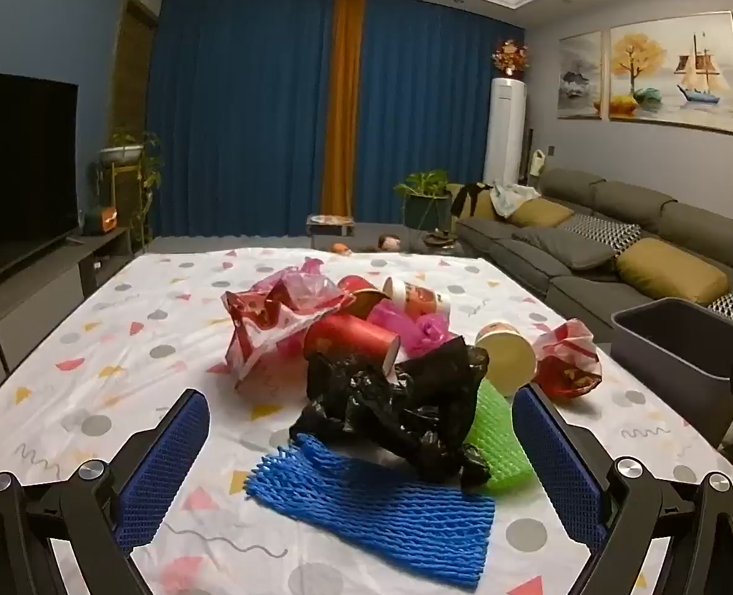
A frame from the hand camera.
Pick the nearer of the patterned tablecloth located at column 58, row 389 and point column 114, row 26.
patterned tablecloth located at column 58, row 389

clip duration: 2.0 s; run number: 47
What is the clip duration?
2.0 s

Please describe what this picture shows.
Two gripper fingers reach toward a pile of crumpled plastic bags, paper cups and foam netting on a covered table, with a sofa and curtains behind.

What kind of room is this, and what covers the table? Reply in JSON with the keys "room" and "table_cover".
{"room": "living room", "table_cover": "white cloth with colored shapes"}

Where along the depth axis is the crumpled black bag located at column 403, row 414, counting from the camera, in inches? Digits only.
10.7

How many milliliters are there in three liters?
There are 3000 milliliters in three liters.

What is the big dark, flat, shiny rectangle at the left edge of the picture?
A television screen

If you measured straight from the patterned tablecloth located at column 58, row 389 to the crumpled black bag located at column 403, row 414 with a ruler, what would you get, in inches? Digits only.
13.8

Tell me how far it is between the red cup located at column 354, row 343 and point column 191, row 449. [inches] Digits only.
10.8

